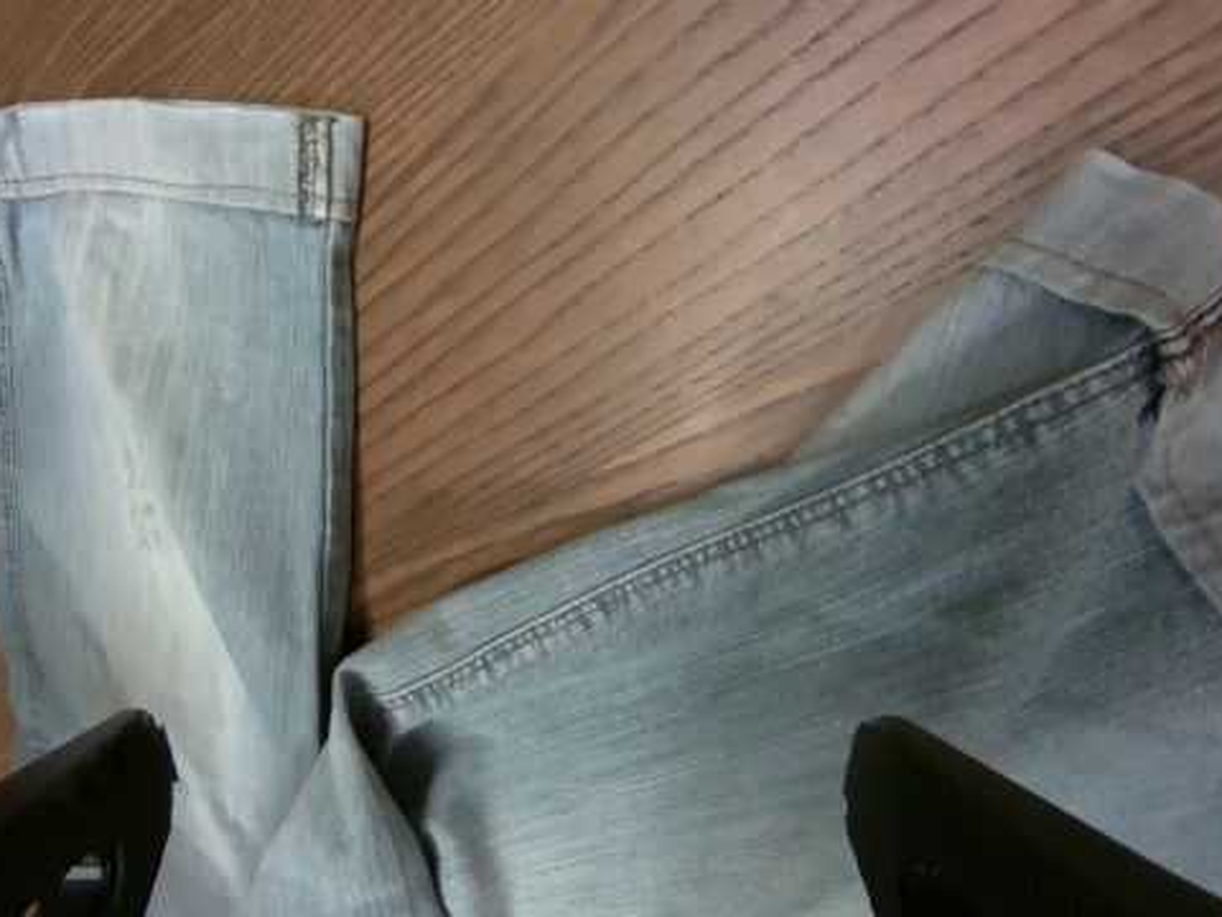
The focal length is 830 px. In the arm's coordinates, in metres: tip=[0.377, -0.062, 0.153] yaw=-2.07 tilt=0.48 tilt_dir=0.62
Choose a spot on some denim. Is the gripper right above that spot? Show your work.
Denim: pixel (1019, 569)
Going straight down, the gripper lands at: (747, 461)
Gap right in the image ≈ 0.071 m
Gap up in the image ≈ -0.019 m
Image right, in the arm's axes = (cos(yaw), sin(yaw)) = (cos(-2.07), sin(-2.07)) = (-0.479, -0.878)
Image up, in the arm's axes = (-sin(yaw), cos(yaw)) = (0.878, -0.479)
Move = gap right × image right + gap up × image up = 0.071 × (-0.479, -0.878) + (-0.019) × (0.878, -0.479) = (-0.051, -0.053) m
Goal = tip + move = (0.377, -0.062) + (-0.051, -0.053) = (0.326, -0.115) m
Length of the move = √((-0.051)² + (-0.053)²) = 0.074 m
Lined up (within 0.02 m)? 0.074 ≥ 0.02, so no
